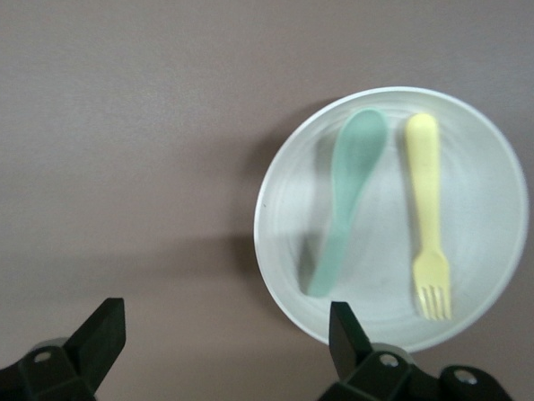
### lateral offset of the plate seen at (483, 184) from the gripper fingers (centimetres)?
right: 19.2

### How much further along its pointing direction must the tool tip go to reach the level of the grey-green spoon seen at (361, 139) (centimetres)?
9.1

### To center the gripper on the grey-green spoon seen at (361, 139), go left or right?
right

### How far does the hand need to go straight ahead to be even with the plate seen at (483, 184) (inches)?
4.3

